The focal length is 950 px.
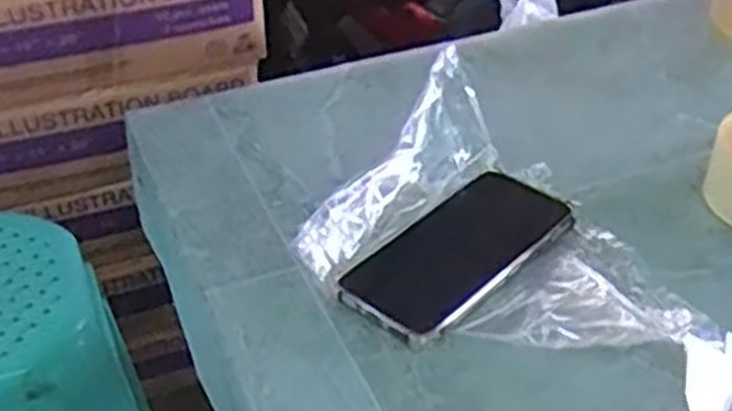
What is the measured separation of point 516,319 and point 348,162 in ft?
0.744

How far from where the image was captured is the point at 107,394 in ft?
3.385

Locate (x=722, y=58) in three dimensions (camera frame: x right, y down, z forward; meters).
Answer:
(0.333, -0.137, 0.889)

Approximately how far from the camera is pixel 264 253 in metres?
0.657

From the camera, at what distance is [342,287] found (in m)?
0.613

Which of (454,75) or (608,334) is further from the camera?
(454,75)

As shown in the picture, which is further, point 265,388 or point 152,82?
point 152,82

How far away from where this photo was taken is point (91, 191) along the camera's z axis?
128.1 cm

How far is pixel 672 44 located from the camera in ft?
3.020

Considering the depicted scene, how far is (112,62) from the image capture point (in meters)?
1.238

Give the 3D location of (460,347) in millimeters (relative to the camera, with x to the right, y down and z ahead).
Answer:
(58, 87, 579)

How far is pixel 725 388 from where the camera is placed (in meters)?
0.536

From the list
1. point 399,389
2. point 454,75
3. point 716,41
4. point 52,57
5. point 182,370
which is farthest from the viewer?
point 182,370

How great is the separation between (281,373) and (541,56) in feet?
1.512

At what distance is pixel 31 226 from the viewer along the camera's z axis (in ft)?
3.687

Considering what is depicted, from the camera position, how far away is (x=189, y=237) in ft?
2.228

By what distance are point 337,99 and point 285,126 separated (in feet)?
0.180

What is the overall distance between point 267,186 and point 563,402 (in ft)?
0.948

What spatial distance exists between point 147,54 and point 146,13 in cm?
6.1

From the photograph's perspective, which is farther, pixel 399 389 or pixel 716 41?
pixel 716 41

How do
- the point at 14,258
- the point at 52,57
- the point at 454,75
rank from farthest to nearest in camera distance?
the point at 52,57, the point at 14,258, the point at 454,75

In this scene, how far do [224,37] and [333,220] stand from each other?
70.1 centimetres

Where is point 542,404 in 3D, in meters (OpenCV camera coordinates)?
(0.102, 0.115, 0.546)
